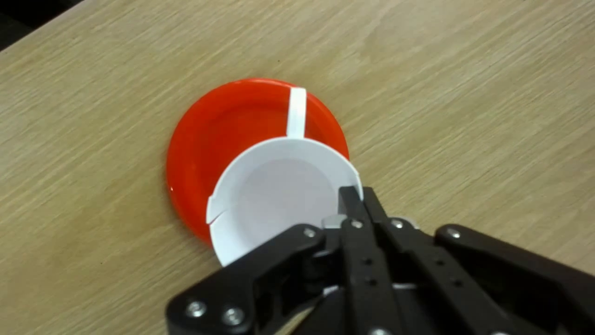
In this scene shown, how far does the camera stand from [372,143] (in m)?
0.281

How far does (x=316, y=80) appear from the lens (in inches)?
10.51

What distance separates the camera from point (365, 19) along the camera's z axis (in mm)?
267

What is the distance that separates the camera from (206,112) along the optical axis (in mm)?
248

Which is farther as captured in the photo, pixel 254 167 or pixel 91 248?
pixel 91 248

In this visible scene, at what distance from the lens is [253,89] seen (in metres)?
0.250

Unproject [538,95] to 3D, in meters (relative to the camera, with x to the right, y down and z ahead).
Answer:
(0.213, -0.065, 0.301)

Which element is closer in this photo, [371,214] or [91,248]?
[371,214]

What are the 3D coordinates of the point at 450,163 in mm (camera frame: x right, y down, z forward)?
(132, -5, 295)

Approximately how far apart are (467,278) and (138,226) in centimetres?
23.5

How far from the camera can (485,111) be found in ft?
0.967

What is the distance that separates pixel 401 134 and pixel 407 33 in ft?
0.264

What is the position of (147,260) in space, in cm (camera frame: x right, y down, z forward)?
(-11.5, 7.0, 26.1)

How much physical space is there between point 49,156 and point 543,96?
0.401m

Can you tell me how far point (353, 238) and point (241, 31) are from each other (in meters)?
0.196

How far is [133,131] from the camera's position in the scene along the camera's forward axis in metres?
0.249

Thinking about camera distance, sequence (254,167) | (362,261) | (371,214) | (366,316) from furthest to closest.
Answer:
(254,167), (371,214), (362,261), (366,316)

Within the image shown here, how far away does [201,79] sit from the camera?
253 millimetres

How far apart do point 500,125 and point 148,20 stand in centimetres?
29.7

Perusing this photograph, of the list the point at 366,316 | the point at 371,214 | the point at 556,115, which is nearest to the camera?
the point at 366,316

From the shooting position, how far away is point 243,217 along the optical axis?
18.5 cm

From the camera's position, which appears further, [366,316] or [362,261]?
[362,261]

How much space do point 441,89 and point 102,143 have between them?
268mm
